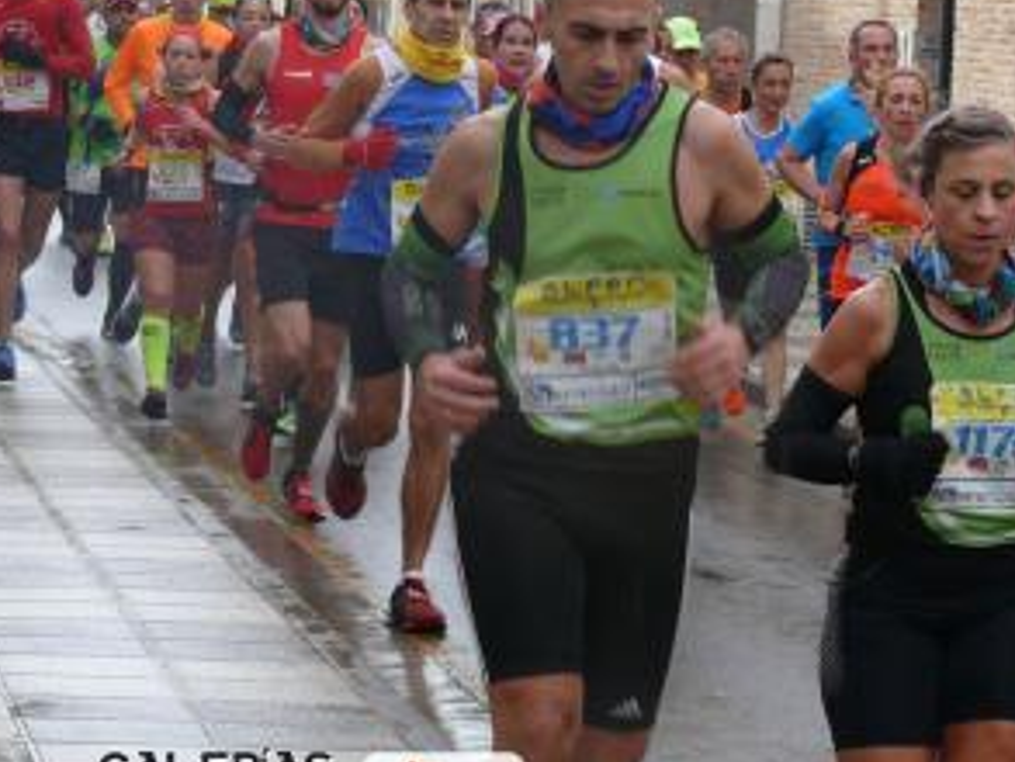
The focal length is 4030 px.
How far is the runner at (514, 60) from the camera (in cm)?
1678.1
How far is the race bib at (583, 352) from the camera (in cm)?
740.6
